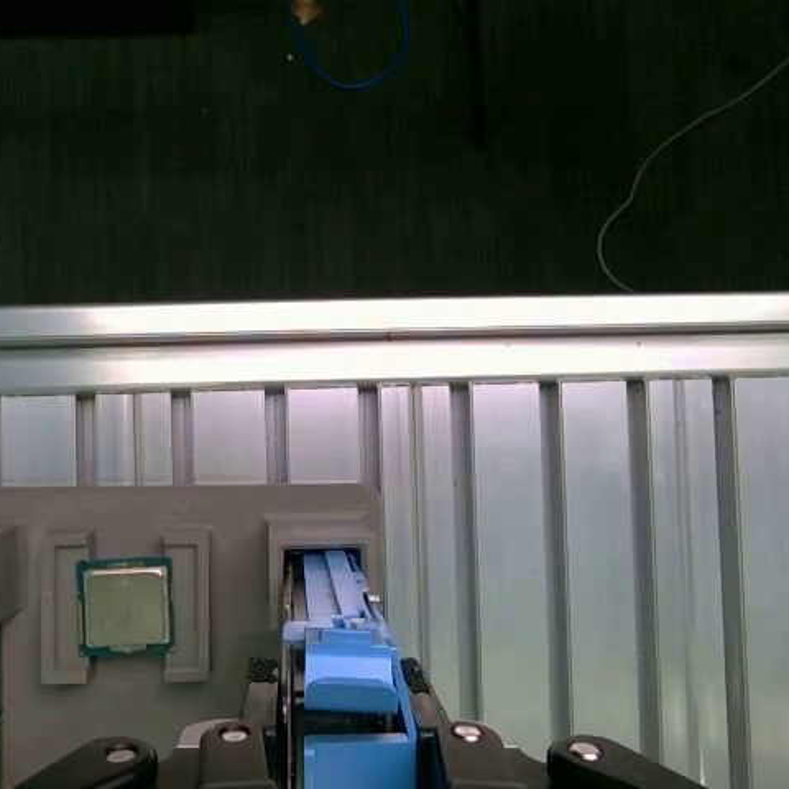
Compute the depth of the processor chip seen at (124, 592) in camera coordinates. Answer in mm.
248mm
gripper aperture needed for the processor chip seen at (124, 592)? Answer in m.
0.035m
